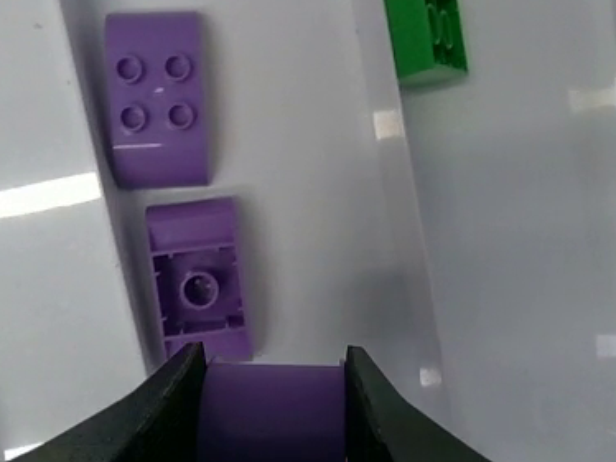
[request] Compute the lateral displacement of the small green block at pixel 420,2 from the center of the fingertips.
a. 4.5cm right
b. 4.5cm left
[reply] a.
[request] The purple brick at pixel 154,51 right of the gripper?
a. No
b. Yes
[reply] a.
[request] Along the gripper's forward direction, how far do the fingertips have left to the small green block at pixel 420,2?
a. 12.5cm
b. 8.2cm
[reply] a.
[request] Measured only along the gripper's pointing direction, how far away from the fingertips is the purple brick at pixel 154,51?
a. 11.6cm
b. 6.6cm
[reply] a.
